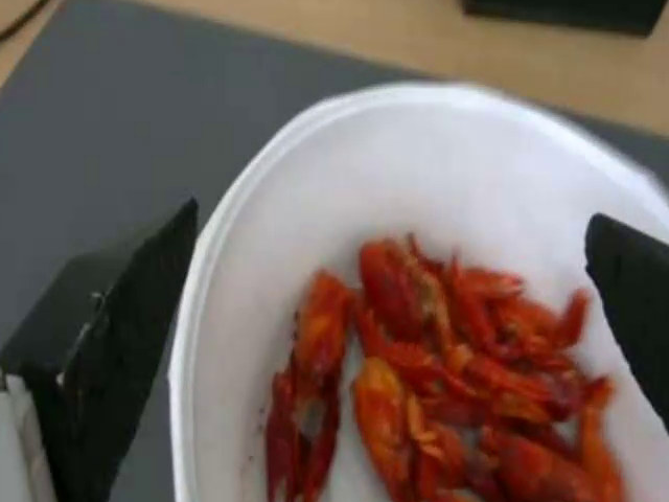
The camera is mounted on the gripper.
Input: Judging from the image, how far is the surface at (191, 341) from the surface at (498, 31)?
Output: 0.38 metres
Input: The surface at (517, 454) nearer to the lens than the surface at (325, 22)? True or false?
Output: true
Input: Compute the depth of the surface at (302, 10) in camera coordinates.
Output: 0.43 metres
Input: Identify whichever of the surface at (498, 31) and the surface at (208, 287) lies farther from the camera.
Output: the surface at (498, 31)
